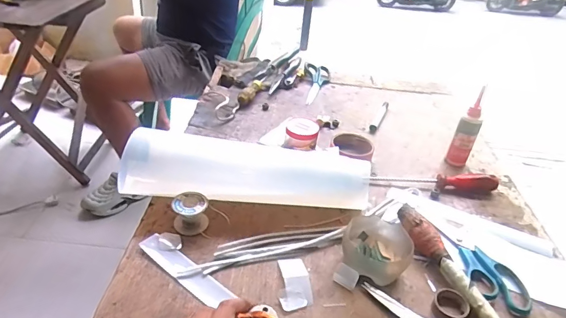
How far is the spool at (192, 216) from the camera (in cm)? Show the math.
Edges: (189, 191), (189, 236)
Physical span across the view ≈ 6.4 cm
Apparent span = 236 − 191 = 45 px
Focal length ≈ 410 px
Depth = focal length × physical span ÷ apparent span = 410 × 6.4 ÷ 45 = 58.3 cm
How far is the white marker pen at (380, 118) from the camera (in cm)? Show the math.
Edges: (388, 102), (370, 133)
Physical span across the view ≈ 8.3 cm
Apparent span = √((388 − 370)² + (133 − 102)²) = 36 px
Depth = focal length × physical span ÷ apparent span = 410 × 8.3 ÷ 36 = 94.5 cm
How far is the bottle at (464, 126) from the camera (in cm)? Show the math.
Edges: (485, 85), (453, 166)
Physical span across the view ≈ 16.3 cm
Apparent span = √((485 − 453)² + (166 − 85)²) = 87 px
Depth = focal length × physical span ÷ apparent span = 410 × 16.3 ÷ 87 = 76.8 cm
